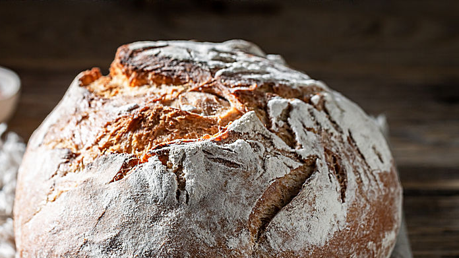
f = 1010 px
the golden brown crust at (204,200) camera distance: 24 inches
